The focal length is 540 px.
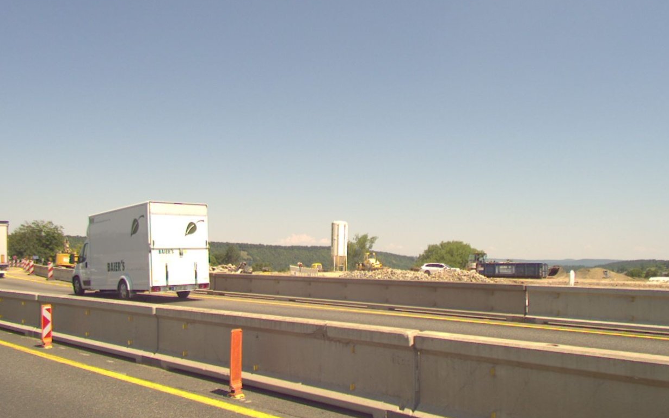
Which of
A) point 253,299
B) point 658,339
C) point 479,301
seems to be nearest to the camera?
point 658,339

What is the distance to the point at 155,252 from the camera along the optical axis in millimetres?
15793

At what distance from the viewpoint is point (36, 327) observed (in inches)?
376

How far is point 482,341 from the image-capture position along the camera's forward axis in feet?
29.7

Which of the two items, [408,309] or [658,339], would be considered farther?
[408,309]

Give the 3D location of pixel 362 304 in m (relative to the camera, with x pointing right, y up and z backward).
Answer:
(0.76, -2.52, -14.69)

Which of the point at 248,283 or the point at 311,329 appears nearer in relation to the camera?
the point at 311,329

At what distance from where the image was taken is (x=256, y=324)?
1172 centimetres

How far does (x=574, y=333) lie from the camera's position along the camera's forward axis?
10053 millimetres

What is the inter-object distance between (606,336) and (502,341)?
2.02m

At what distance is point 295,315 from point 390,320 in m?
2.45

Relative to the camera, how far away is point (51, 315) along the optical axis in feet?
28.1

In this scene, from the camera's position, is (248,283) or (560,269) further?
(560,269)

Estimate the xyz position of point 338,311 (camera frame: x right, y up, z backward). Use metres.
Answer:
(0.09, -2.62, -14.18)

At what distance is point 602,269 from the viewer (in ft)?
188

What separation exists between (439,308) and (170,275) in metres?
7.77

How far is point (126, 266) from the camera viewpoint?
55.7 ft

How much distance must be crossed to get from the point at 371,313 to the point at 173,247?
6.23 m

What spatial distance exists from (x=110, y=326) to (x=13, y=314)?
385 centimetres

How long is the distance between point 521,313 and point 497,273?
153 feet

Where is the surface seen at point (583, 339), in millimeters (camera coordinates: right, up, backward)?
(4247, -2171, -9392)

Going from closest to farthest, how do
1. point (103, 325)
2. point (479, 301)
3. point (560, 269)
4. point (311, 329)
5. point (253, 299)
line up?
point (103, 325), point (311, 329), point (479, 301), point (253, 299), point (560, 269)

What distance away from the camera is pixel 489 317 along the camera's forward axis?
1218 centimetres
